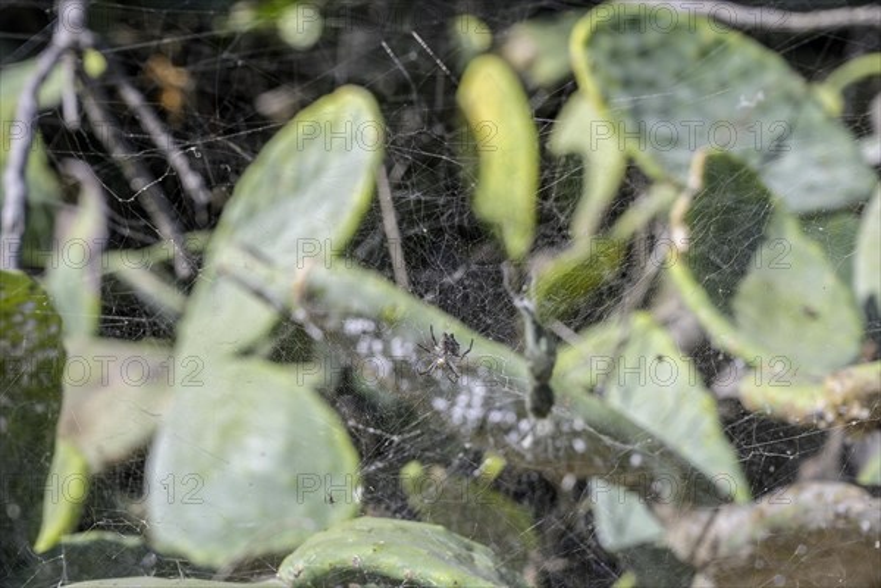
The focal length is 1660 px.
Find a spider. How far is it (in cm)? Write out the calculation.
Pixel: (445, 355)
Edge pixels: (445, 332), (447, 378)
Apparent size = √((447 - 445)² + (378 - 332)²) = 46 px
True size ≈ 2.1 cm
Depth = focal length × true size / apparent size = 1660 × 2.1 / 46 = 75.8 cm
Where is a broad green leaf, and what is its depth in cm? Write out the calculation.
Pixel: (482, 387)
Edge pixels: (279, 290), (711, 497)
Apparent size = √((711 - 279)² + (497 - 290)²) = 479 px
True size ≈ 22.3 cm
Depth = focal length × true size / apparent size = 1660 × 22.3 / 479 = 77.3 cm
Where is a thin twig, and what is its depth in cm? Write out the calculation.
Pixel: (135, 174)
Edge pixels: (80, 74), (191, 274)
Apparent size = √((191 - 80)² + (274 - 74)²) = 229 px
True size ≈ 14.5 cm
Depth = focal length × true size / apparent size = 1660 × 14.5 / 229 = 105.1 cm
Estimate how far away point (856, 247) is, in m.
0.87
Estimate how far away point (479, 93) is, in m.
1.09
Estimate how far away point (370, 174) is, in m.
0.91
